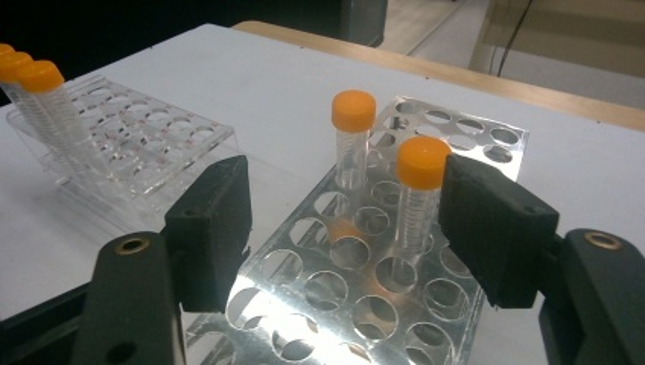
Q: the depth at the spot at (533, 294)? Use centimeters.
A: Around 7.6cm.
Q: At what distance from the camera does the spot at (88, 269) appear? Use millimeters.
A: Around 235mm.
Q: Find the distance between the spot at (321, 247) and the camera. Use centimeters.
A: Around 16.3cm.
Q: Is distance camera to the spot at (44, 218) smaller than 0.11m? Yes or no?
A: No.
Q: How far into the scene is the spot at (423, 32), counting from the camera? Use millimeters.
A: Around 2477mm.
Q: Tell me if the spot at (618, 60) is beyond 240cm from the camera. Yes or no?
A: No.
